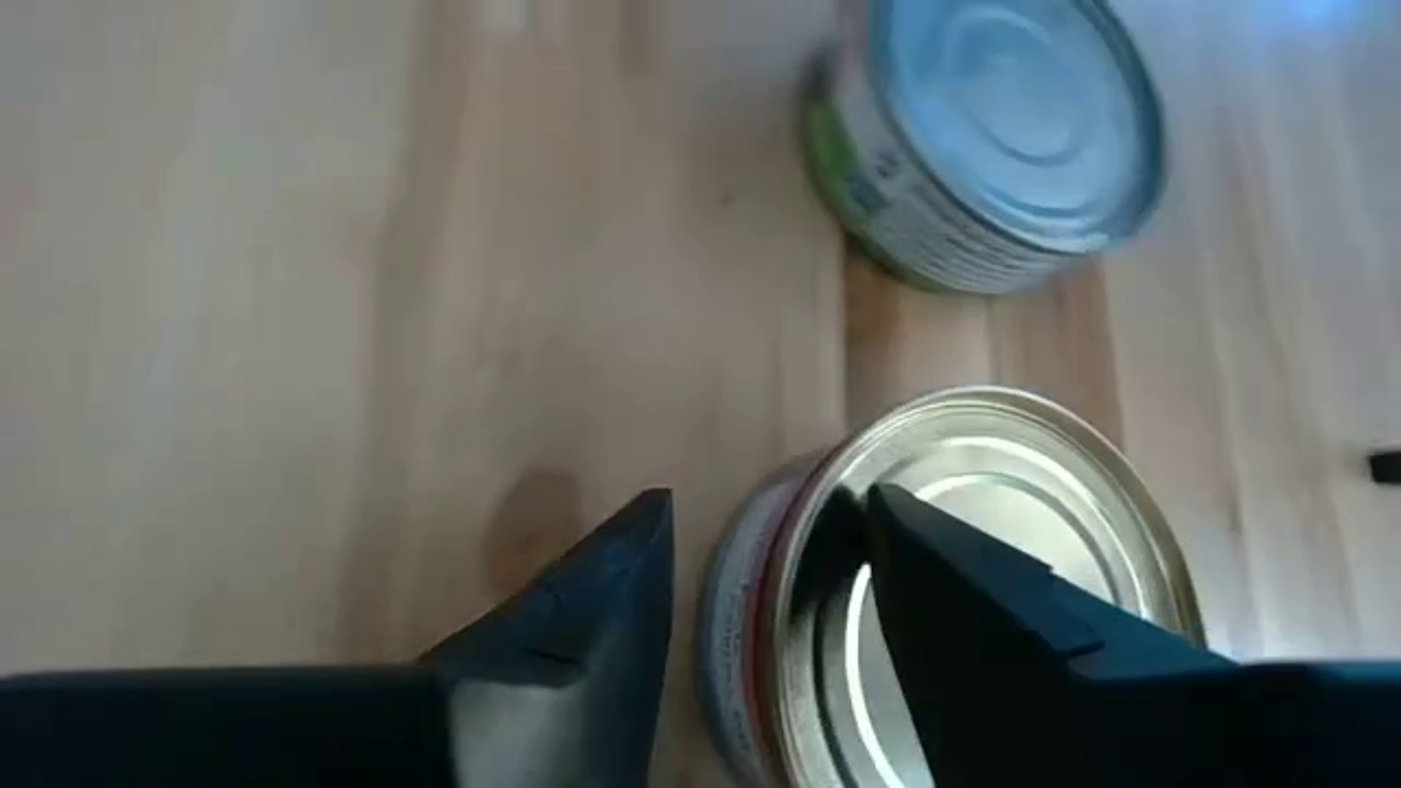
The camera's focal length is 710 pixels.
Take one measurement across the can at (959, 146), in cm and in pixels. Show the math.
True span ≈ 8.5 cm
Endpoints: (804, 146), (1163, 146)
Span in the image = 1163 − 804 = 359 px
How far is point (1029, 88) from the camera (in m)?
0.158
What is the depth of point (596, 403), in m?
0.140
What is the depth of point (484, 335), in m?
0.136
